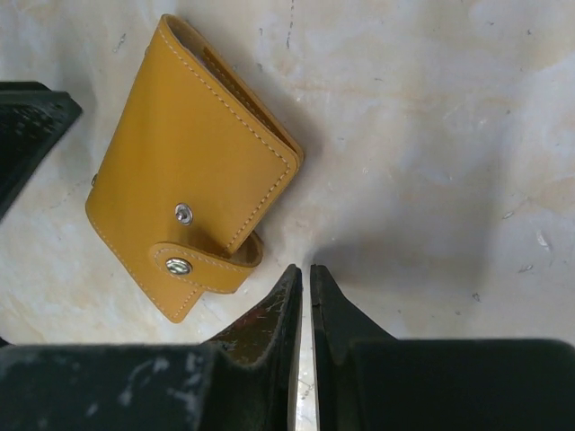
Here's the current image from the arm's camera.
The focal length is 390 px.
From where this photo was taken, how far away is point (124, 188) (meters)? 0.171 meters
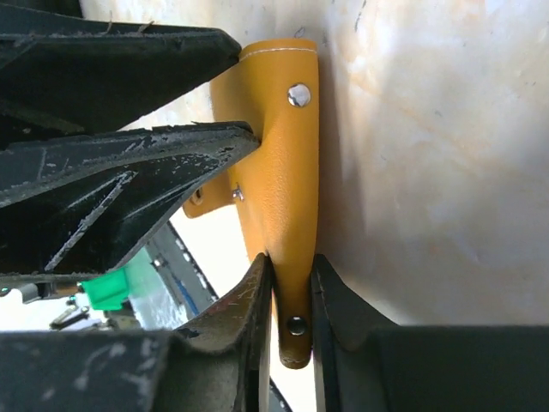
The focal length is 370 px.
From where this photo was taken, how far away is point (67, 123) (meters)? 0.141 meters
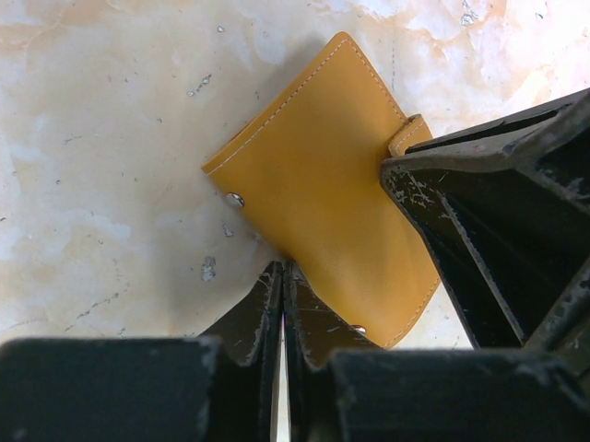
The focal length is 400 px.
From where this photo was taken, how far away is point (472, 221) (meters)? 0.107 meters
